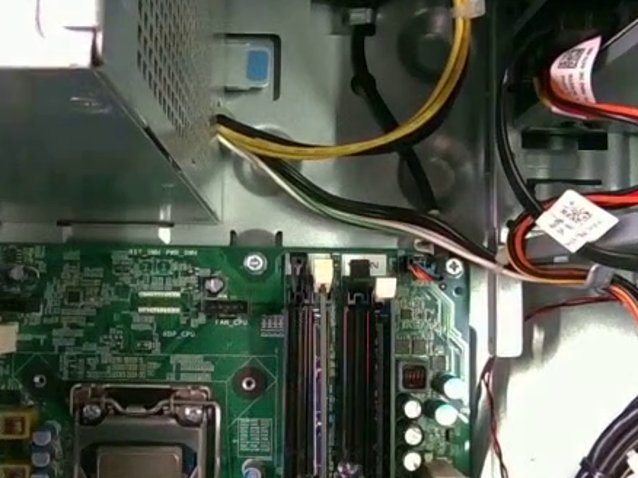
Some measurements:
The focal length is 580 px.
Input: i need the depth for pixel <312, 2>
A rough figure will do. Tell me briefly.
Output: The depth is 9 inches.
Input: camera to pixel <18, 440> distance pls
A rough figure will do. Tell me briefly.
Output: Roughly 8 inches.
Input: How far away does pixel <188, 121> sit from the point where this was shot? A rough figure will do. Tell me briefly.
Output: 6 inches, roughly.
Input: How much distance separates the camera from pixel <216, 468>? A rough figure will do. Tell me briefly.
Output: Roughly 8 inches.
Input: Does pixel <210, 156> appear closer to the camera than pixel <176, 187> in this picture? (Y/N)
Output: N.
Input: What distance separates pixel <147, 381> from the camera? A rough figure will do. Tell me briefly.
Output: Roughly 8 inches from the viewpoint.
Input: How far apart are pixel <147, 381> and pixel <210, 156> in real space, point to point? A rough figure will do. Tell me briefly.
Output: I get 3 inches.
